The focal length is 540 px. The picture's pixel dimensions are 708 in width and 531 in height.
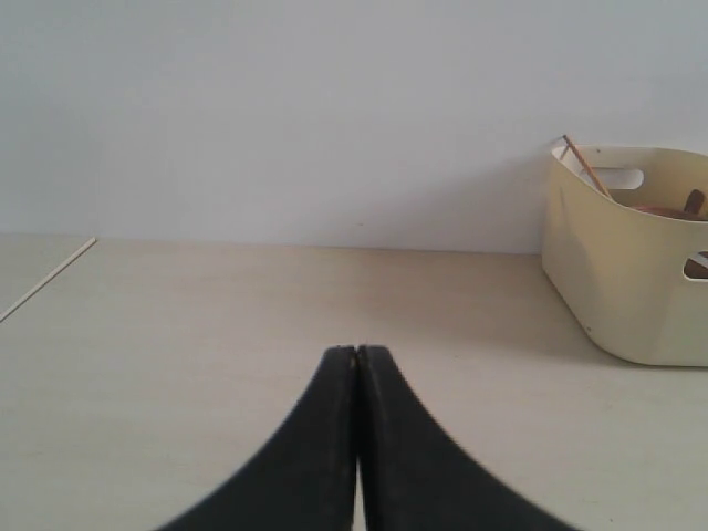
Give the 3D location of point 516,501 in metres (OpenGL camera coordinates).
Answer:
(0.019, -0.030, -0.064)

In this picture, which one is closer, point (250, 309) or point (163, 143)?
point (250, 309)

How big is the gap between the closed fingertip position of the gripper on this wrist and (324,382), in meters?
0.025

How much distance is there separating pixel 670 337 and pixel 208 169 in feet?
1.678

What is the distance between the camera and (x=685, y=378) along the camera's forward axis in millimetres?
465

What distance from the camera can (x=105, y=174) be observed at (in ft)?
2.191

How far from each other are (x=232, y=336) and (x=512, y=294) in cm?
29.7

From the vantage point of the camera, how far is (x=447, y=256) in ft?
2.214

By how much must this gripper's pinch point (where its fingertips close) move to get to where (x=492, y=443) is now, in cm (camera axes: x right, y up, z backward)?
(9.9, -11.3, -27.3)

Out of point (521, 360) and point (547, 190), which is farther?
point (547, 190)

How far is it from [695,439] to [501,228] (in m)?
0.328

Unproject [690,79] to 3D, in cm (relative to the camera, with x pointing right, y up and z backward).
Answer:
(36.9, 17.7, -59.9)

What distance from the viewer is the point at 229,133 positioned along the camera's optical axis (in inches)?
25.13

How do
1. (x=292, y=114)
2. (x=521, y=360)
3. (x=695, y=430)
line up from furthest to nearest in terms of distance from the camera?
(x=292, y=114) → (x=521, y=360) → (x=695, y=430)

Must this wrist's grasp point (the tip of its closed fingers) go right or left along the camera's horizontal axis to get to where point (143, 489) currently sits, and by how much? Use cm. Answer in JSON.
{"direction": "left", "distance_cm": 13.6}

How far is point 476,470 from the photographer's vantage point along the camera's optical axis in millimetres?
72

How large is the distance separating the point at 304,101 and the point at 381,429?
571 millimetres

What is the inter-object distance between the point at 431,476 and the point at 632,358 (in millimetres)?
478

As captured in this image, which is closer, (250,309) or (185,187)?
(250,309)

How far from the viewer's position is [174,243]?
69.4cm

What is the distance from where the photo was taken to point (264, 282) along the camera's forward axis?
606 mm

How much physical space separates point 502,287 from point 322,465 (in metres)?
0.559

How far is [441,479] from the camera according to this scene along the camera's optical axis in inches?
2.71

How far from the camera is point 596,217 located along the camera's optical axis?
486 mm

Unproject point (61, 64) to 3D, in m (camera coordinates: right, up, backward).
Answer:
(-0.322, 0.196, -0.611)

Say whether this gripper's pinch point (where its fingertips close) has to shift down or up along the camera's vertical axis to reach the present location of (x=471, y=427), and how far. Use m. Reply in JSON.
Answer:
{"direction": "down", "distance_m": 0.106}

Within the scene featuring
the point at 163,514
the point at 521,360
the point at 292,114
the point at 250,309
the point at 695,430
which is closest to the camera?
the point at 163,514
